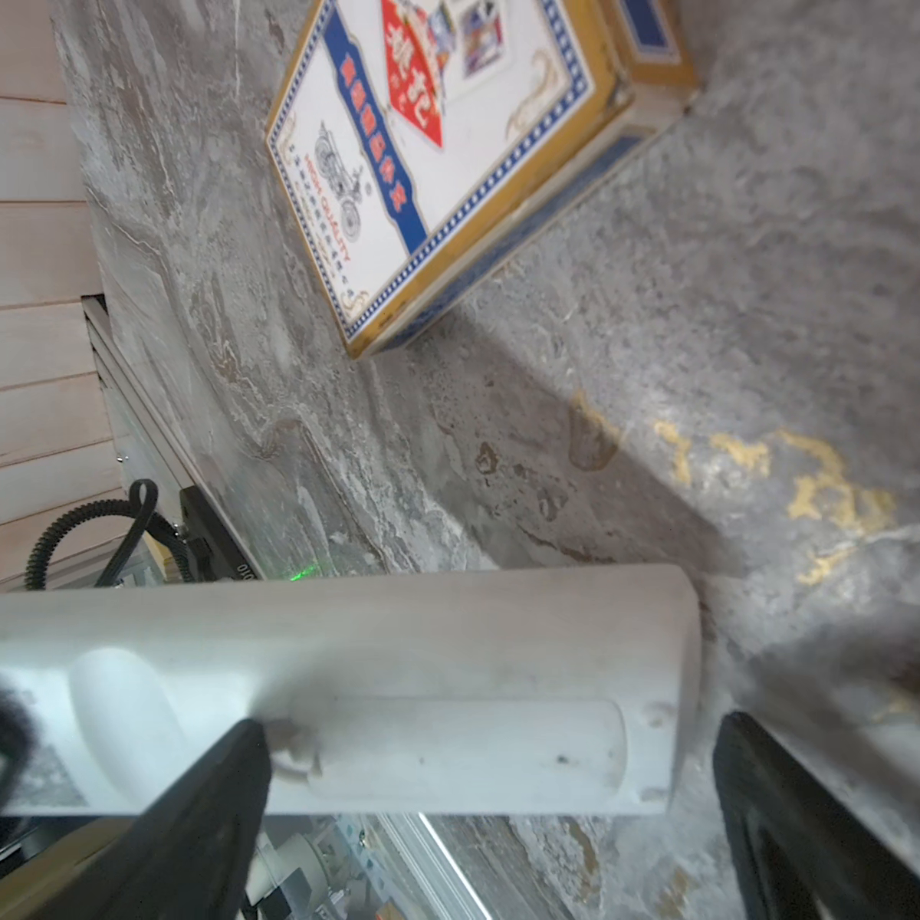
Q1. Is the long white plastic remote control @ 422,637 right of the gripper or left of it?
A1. Should be left.

